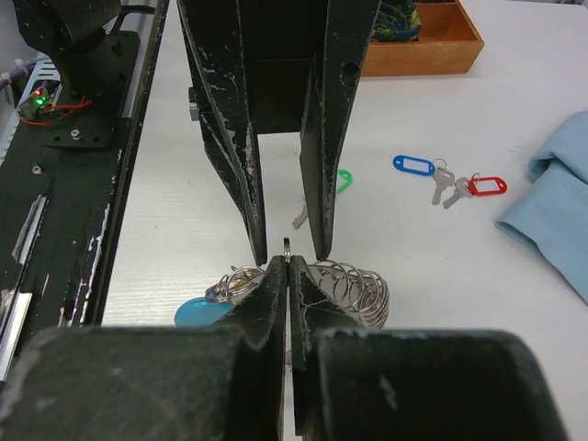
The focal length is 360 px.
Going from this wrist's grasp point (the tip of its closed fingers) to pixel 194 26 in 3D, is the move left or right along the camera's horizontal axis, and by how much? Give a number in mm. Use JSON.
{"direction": "left", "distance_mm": 32}

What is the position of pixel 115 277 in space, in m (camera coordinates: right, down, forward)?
(-0.161, 0.050, 0.321)

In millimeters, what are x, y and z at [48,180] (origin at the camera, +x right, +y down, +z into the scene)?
(-247, -41, 357)

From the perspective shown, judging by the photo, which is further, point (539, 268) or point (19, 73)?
point (19, 73)

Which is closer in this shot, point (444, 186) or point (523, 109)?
point (444, 186)

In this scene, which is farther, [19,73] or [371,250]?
[19,73]

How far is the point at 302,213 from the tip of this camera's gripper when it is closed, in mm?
220

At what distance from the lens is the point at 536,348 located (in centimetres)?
32.1

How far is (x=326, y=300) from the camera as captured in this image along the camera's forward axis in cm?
9.6

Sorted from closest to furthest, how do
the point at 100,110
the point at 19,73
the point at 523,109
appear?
the point at 100,110 → the point at 19,73 → the point at 523,109

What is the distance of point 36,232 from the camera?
330 mm

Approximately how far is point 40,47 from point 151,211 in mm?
184

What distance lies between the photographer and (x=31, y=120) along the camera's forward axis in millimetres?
386

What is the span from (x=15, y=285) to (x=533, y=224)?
48.3 cm

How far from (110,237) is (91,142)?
11.2 cm

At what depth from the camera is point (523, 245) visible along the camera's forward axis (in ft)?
1.222

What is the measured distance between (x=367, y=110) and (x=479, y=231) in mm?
195

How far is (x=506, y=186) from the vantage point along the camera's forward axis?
0.407 m

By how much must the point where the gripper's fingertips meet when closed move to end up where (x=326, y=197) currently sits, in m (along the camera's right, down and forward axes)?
(0.016, -0.027, 0.005)

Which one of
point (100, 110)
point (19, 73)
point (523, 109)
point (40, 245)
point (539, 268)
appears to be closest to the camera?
point (40, 245)

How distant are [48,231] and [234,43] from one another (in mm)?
304

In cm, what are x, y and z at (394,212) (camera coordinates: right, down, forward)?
(10.6, -1.0, 37.9)

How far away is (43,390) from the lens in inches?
1.19

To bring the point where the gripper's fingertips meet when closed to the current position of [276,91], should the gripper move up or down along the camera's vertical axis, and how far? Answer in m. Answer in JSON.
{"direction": "up", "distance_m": 0.077}

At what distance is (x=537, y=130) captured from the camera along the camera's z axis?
0.458m

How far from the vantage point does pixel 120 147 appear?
0.387m

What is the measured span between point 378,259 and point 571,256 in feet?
0.623
